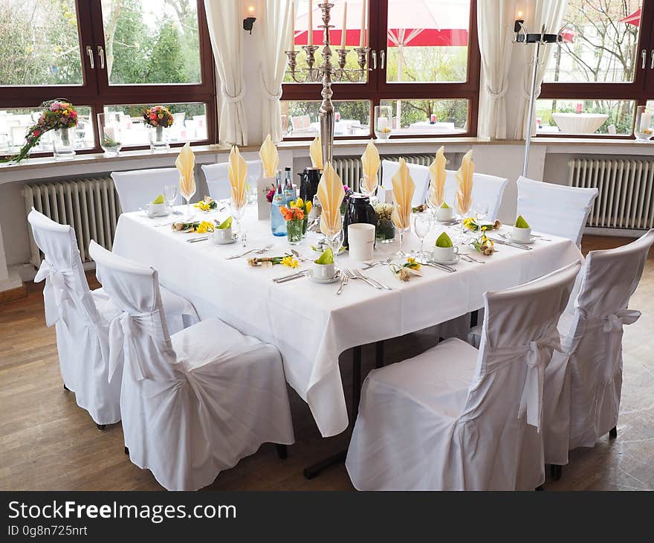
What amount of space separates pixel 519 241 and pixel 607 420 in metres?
0.79

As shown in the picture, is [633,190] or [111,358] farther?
[633,190]

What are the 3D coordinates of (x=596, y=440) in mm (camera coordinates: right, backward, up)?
(1012, -2455, -635)

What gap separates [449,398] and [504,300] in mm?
433

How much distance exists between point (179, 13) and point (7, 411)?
3.31 m

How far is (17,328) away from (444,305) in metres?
2.60

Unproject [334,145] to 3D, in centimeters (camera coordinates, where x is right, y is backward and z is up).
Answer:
(6, -525, 101)

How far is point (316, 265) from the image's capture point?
228 centimetres

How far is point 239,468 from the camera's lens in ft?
8.00

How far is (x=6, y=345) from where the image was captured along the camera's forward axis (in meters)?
3.51

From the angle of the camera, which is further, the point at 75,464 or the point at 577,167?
the point at 577,167

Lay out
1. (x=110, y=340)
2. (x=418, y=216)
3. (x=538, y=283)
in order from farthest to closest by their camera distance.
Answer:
(x=418, y=216) → (x=110, y=340) → (x=538, y=283)

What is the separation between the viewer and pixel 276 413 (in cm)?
240

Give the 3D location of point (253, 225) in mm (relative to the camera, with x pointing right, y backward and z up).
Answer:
(-353, -3152, 224)

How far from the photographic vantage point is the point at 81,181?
15.0ft

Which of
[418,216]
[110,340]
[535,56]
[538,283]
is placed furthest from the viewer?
[535,56]

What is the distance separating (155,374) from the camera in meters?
2.16

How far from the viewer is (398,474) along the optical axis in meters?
2.14

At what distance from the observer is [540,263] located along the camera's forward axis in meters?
2.71

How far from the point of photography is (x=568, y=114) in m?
5.77

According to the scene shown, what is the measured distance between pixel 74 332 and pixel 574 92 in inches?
187

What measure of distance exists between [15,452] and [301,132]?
3704mm

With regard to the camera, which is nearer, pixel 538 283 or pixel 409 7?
pixel 538 283
